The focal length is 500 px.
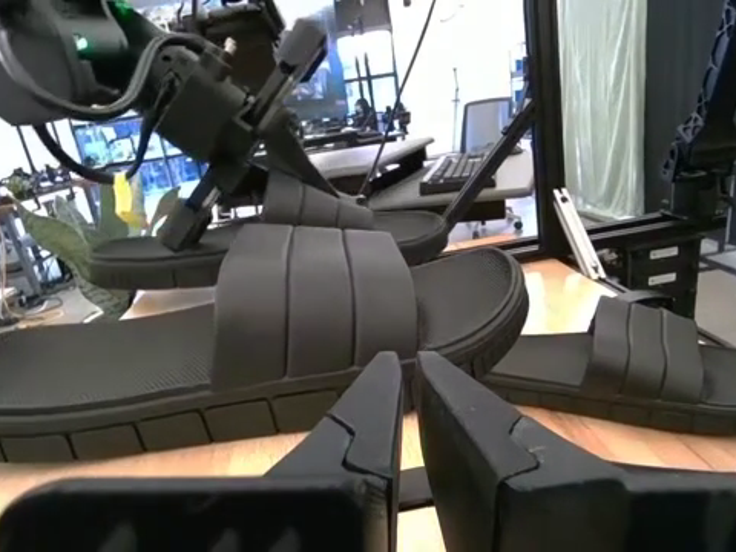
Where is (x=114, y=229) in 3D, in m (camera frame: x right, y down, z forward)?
(-0.295, -0.054, 0.568)

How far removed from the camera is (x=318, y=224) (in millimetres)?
353

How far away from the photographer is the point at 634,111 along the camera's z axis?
368.4cm

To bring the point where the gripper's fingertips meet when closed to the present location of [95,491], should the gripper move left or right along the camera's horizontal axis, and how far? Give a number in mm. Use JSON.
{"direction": "left", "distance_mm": 28}

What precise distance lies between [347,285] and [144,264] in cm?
22.9

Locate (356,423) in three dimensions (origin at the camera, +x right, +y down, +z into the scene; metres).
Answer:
(-0.002, 0.021, 0.071)

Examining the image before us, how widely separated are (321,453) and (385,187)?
1.259 metres

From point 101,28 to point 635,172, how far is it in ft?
13.744

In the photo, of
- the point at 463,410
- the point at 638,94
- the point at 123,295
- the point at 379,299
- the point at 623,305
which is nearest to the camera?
the point at 463,410

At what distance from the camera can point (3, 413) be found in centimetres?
17.8

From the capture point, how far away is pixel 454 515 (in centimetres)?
7.8

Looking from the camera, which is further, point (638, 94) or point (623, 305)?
point (638, 94)

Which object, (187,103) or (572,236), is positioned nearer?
(187,103)

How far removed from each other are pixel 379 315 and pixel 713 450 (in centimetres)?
32.8

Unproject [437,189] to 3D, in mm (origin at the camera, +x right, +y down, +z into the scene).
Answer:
(153, -191, 1100)

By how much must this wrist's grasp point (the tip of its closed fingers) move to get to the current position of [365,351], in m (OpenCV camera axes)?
(-0.009, 0.005, 0.054)

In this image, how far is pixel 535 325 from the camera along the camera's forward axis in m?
0.591

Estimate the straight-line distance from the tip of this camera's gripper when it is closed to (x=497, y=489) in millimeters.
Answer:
49

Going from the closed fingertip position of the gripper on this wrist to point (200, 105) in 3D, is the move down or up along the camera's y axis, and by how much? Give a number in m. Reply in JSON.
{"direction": "up", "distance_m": 0.125}

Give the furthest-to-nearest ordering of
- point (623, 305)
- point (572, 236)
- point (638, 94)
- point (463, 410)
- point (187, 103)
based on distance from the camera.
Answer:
point (638, 94) > point (572, 236) > point (623, 305) > point (187, 103) > point (463, 410)

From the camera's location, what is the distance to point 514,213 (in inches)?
36.57

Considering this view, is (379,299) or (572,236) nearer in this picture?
(379,299)

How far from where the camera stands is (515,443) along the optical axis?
0.066m

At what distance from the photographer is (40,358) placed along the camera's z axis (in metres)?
0.209

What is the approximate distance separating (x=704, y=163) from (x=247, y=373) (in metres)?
0.884

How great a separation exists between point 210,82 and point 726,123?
2.586 ft

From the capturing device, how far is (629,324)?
1.373 ft
